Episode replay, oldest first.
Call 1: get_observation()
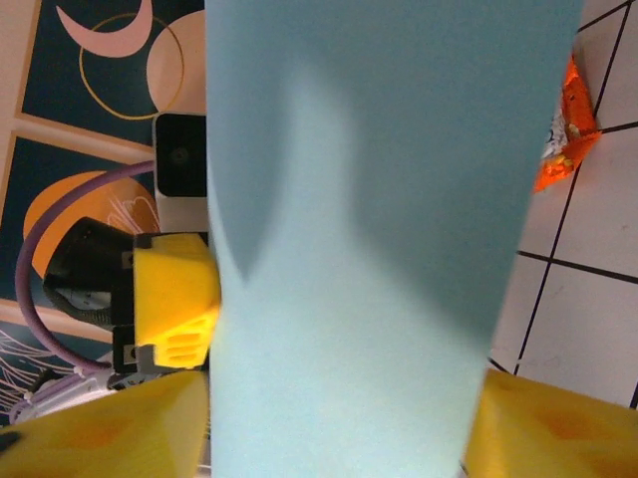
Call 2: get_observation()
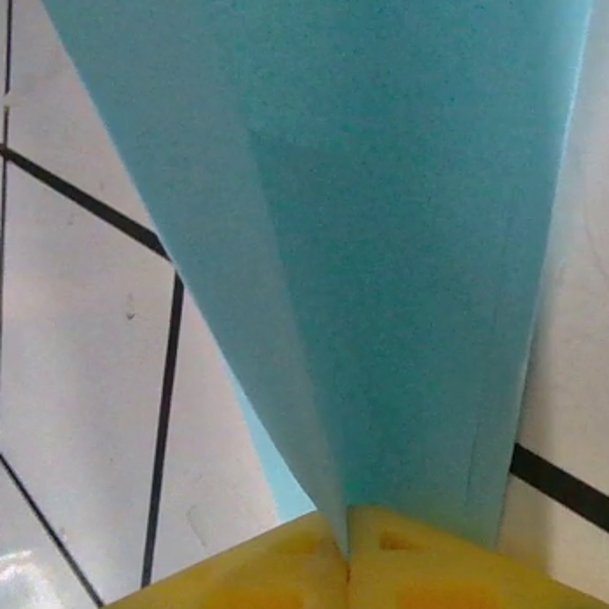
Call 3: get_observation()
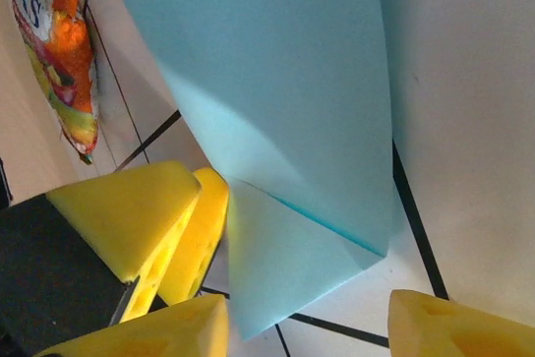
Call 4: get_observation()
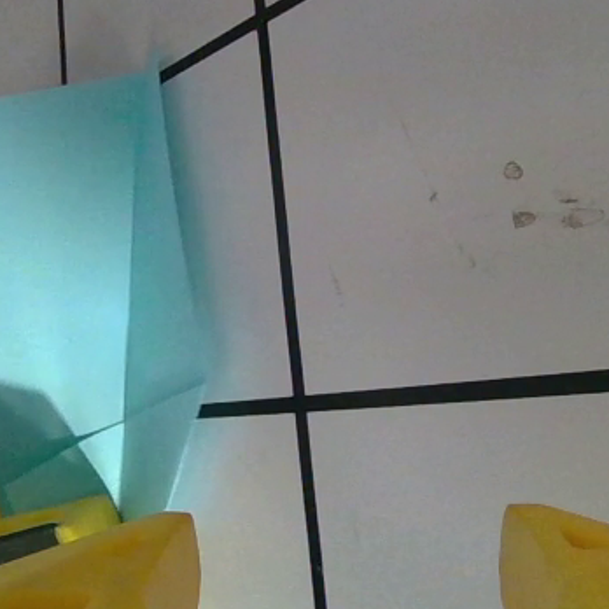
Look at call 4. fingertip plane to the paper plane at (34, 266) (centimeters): 12
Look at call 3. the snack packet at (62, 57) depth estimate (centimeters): 25
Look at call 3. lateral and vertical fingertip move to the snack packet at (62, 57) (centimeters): 16 to the left, 3 up
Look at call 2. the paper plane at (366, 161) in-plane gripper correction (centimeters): 0 to the right, 5 up
